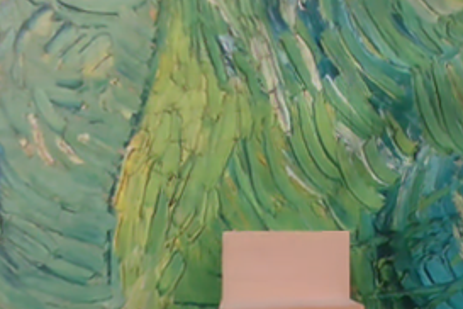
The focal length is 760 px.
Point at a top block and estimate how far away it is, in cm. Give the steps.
Position in the image: (285, 267)
Opposite edges: (223, 268), (351, 265)
Size in the image = √((351 - 223)² + (268 - 265)²) = 128 px
Real size ≈ 6.0 cm
Depth = focal length · real size / size in the image = 760 · 6.0 / 128 = 35.6 cm
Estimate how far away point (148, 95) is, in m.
0.410
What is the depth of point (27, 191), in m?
0.401
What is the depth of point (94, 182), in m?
0.405
